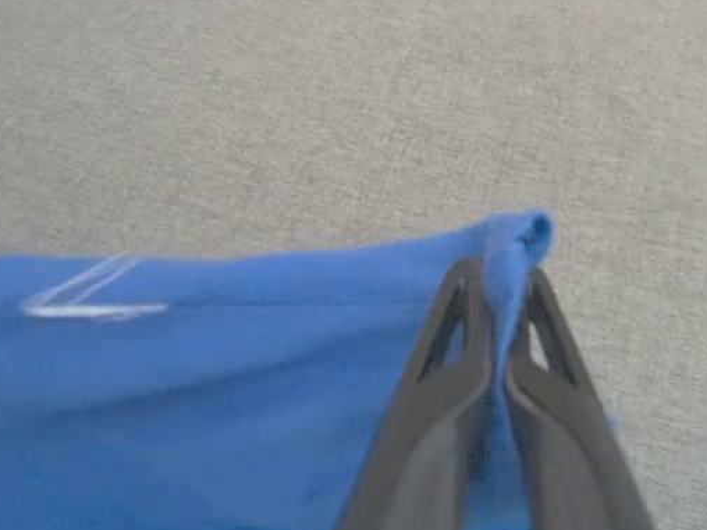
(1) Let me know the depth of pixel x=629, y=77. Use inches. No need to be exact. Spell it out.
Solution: Ten inches.
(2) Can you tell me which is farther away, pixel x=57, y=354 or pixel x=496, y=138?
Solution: Pixel x=496, y=138.
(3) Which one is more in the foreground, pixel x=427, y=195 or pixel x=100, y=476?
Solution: Pixel x=100, y=476.
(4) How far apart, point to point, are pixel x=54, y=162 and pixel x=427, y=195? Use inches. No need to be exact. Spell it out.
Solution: Five inches.
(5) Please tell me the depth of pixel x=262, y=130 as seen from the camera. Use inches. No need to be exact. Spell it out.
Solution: Ten inches.
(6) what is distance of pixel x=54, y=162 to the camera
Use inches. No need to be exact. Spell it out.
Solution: Ten inches.
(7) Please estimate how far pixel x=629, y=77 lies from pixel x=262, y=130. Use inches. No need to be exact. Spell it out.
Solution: Six inches.
